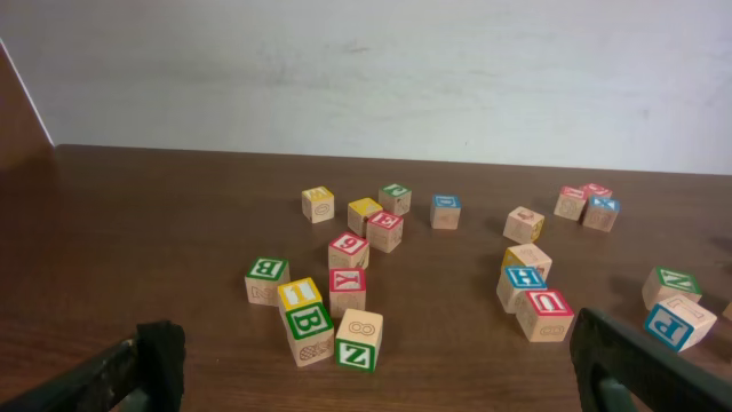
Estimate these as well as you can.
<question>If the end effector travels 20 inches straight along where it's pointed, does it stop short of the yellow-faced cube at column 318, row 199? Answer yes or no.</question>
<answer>No</answer>
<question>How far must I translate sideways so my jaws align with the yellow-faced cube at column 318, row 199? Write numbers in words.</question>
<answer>Two inches left</answer>
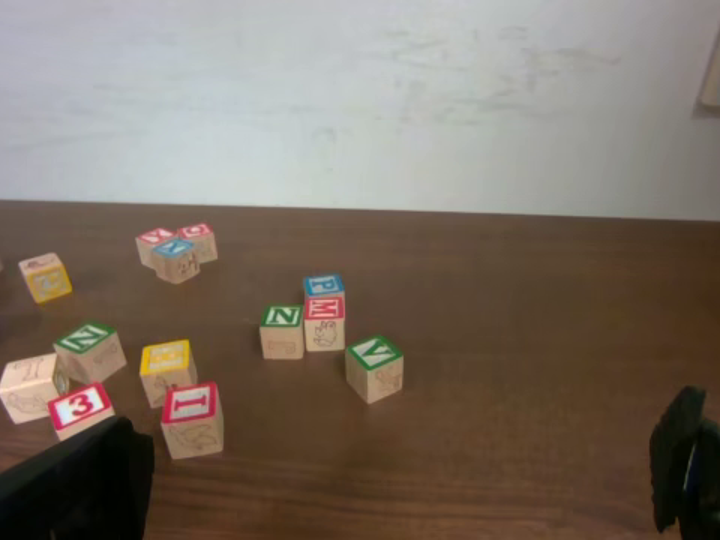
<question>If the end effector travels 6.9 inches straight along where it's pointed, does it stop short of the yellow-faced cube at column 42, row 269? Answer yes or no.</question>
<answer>Yes</answer>
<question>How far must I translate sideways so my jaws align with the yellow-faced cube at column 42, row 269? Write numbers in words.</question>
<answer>Twelve inches left</answer>
